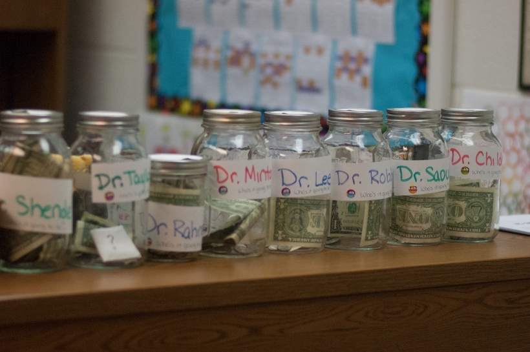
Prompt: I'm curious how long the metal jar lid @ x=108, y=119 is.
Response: 6.8 centimeters

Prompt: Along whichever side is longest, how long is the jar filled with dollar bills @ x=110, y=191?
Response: 18.1 centimeters

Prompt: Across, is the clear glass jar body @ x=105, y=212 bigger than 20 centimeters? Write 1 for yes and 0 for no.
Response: 0

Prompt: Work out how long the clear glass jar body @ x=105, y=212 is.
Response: 16.2 centimeters

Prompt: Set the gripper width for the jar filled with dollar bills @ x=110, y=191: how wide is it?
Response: 8.7 centimeters

